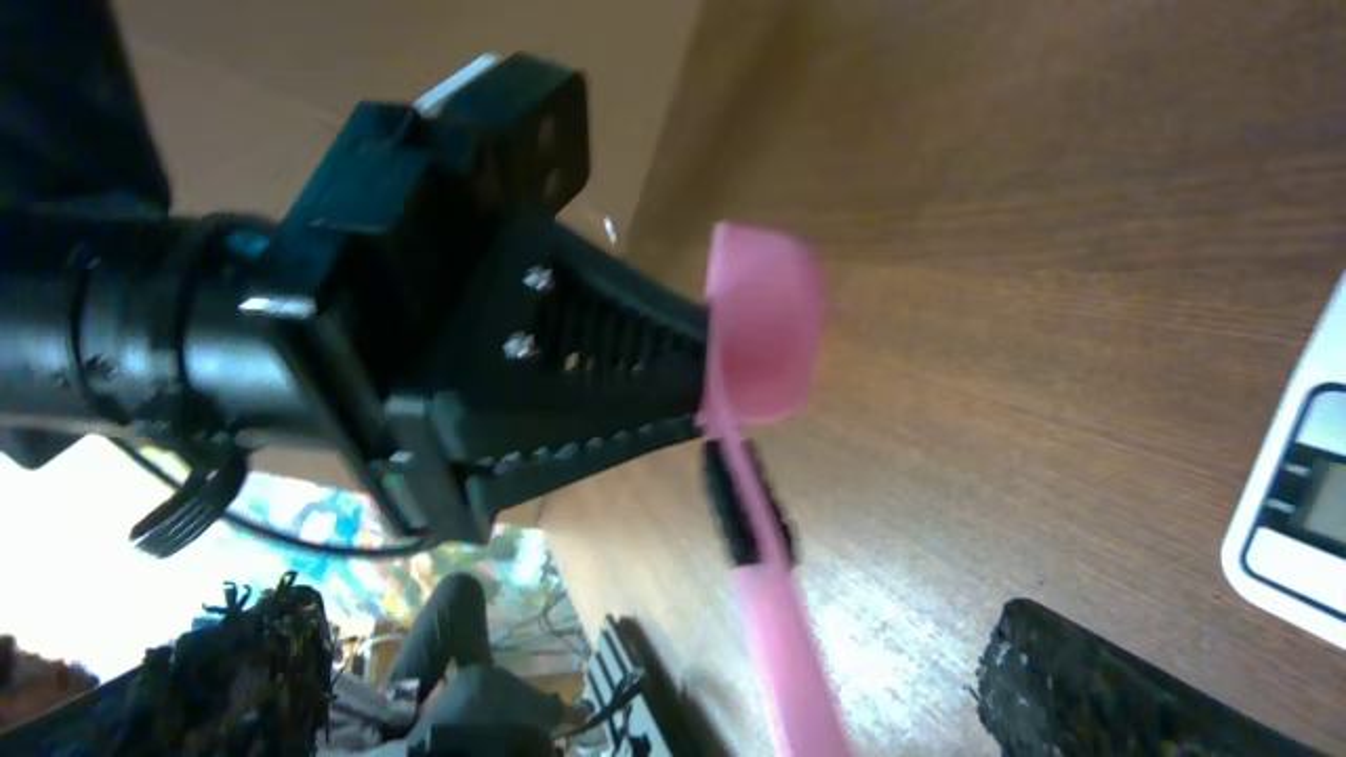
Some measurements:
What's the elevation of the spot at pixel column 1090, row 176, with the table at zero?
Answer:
about 0 centimeters
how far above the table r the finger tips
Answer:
about 20 centimeters
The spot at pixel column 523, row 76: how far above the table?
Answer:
about 23 centimeters
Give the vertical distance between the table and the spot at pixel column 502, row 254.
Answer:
about 22 centimeters
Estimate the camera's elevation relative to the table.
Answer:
about 24 centimeters
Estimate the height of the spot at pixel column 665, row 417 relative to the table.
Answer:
about 18 centimeters
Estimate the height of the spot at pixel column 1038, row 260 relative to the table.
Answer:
about 0 centimeters
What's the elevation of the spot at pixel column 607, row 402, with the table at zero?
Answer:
about 20 centimeters
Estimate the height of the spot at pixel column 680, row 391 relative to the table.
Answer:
about 18 centimeters
